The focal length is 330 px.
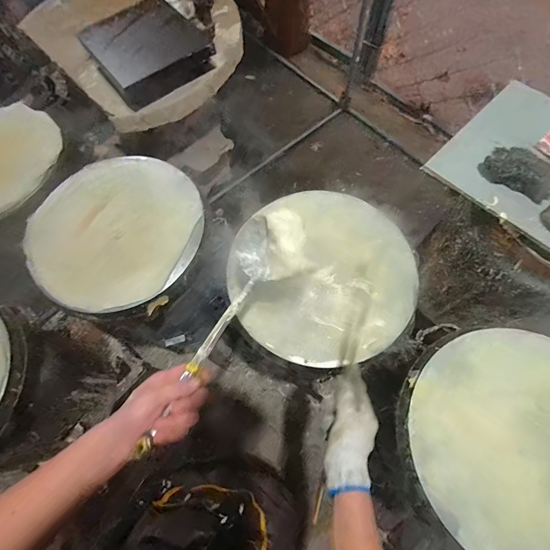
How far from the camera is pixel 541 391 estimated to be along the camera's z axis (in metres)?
0.58

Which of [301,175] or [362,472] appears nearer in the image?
[362,472]

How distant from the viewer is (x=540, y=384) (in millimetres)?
582

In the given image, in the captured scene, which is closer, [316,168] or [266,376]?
[266,376]

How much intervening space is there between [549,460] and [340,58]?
270.9cm

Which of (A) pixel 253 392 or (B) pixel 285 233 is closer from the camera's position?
(B) pixel 285 233

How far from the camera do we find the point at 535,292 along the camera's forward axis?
0.68 meters

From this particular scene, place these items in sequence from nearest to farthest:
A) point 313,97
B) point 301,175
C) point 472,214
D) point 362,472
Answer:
point 362,472, point 472,214, point 301,175, point 313,97

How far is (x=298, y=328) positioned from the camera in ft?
2.09

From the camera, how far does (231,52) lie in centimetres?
114.4

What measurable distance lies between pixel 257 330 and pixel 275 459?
0.90 m

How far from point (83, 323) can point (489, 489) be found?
1.14 m

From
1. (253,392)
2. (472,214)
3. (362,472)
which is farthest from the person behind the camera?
(253,392)

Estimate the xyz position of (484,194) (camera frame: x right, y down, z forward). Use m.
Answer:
(0.420, -0.160, 0.654)

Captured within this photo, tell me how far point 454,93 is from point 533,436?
230.5 cm

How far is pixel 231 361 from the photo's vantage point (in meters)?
1.40

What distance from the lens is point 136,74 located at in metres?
0.94

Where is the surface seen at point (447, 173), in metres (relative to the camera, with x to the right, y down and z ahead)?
(0.360, -0.212, 0.685)

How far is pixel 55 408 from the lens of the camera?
32.63 inches

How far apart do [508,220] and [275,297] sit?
0.47m

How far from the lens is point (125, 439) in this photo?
1.135ft

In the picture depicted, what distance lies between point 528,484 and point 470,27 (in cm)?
231.5

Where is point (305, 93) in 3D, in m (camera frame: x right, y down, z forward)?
(0.190, -1.148, 2.066)
